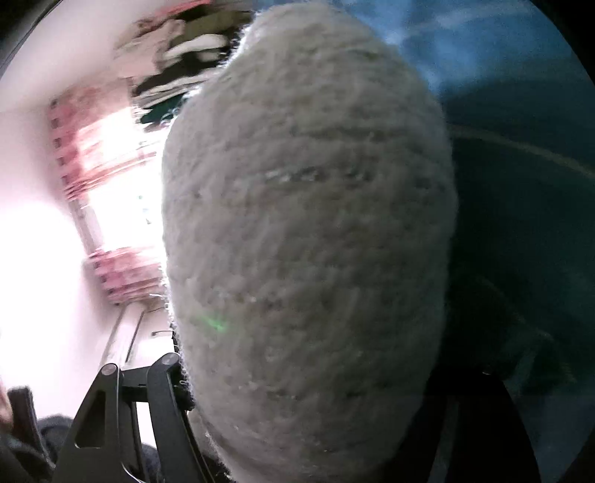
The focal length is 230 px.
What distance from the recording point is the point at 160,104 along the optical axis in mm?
1180

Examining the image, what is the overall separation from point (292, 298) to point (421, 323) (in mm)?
33

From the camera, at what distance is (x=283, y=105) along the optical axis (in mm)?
45

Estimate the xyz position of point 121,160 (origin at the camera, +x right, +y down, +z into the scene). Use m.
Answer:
(-1.424, -0.728, 1.364)

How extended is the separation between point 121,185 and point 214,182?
82.64 inches

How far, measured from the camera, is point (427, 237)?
0.048 m

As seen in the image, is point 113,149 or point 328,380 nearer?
point 328,380

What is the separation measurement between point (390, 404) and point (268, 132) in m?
0.076

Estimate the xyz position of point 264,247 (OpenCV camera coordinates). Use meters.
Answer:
(-0.007, -0.001, 0.049)

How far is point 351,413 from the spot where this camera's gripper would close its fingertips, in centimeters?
8.3

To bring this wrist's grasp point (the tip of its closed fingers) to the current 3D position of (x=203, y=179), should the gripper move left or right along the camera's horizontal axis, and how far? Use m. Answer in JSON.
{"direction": "left", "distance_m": 0.024}

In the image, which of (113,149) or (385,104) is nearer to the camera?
(385,104)

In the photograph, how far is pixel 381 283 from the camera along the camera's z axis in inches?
1.86

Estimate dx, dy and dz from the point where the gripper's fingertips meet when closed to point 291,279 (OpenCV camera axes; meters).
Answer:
(-0.002, -0.030, -0.081)

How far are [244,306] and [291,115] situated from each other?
0.044m

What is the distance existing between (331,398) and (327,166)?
0.053 metres

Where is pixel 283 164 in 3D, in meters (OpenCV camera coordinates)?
(-0.003, -0.018, 0.046)

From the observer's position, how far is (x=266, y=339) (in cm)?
5.0

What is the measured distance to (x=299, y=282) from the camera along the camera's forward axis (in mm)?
48

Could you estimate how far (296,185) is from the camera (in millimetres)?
46

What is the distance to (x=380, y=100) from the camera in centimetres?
4.3

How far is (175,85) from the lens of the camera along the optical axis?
1.127 meters

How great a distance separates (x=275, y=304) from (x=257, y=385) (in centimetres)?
2.3

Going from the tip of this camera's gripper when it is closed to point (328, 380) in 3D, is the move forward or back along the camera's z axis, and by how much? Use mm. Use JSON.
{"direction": "back", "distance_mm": 82}
